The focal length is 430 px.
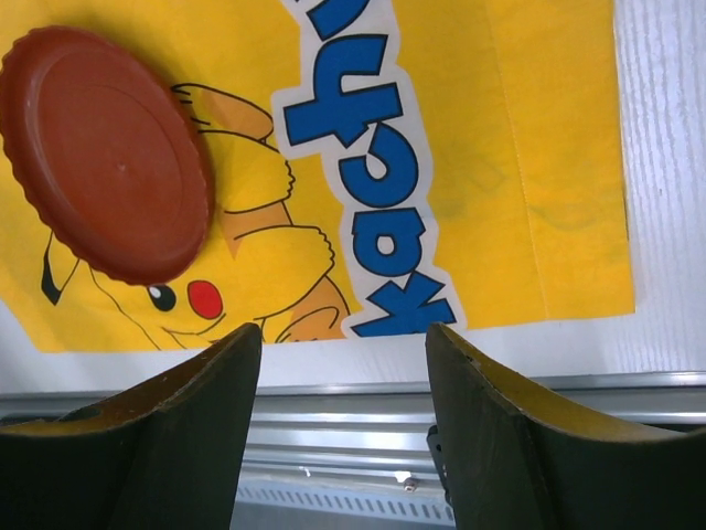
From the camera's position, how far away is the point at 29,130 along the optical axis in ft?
1.01

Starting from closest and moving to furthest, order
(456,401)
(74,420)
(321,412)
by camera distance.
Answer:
1. (74,420)
2. (456,401)
3. (321,412)

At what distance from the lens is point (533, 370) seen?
0.28m

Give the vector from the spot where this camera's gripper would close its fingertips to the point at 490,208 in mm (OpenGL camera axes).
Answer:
(78, 53, -84)

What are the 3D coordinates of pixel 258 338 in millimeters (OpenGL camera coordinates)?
(-32, -23, -145)

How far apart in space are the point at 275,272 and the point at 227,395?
19.8 centimetres

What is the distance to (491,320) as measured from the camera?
0.27m

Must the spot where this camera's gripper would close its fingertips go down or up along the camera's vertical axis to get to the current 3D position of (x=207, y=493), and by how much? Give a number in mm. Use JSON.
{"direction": "down", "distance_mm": 29}

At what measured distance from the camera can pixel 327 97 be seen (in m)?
0.23

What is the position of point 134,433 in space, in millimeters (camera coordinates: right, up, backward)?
(-32, -24, -62)

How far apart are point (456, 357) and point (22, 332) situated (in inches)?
20.73

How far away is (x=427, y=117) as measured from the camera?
221mm

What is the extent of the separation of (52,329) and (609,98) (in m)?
0.51

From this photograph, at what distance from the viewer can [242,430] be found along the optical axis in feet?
0.40

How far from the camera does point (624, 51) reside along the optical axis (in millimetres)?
182

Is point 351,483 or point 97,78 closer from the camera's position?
point 97,78

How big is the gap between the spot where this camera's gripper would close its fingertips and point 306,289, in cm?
15.4

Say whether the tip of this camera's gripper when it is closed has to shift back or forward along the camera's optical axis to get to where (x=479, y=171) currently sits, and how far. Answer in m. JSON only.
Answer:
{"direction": "forward", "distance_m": 0.076}

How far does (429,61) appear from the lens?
20.8 centimetres

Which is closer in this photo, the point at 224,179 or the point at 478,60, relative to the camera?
the point at 478,60

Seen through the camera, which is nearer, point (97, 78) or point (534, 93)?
point (534, 93)

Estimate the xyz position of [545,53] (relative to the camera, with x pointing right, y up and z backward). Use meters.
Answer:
(0.086, 0.096, -0.191)

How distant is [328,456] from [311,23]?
1.109 feet

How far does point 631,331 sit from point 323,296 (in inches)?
7.37

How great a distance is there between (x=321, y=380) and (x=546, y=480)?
0.30 meters

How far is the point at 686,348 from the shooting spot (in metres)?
0.24

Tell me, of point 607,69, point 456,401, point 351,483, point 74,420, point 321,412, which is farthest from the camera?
point 351,483
